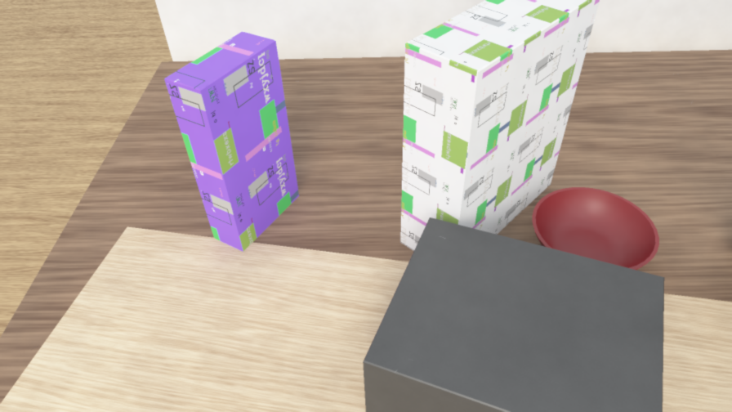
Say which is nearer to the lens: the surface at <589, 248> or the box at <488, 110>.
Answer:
The box at <488, 110>
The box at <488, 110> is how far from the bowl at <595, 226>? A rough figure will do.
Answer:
0.21 meters
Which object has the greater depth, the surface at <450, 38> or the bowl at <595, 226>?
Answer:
The bowl at <595, 226>
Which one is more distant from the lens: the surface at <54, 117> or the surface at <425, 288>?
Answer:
The surface at <54, 117>
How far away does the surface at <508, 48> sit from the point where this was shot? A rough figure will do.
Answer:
0.36 meters
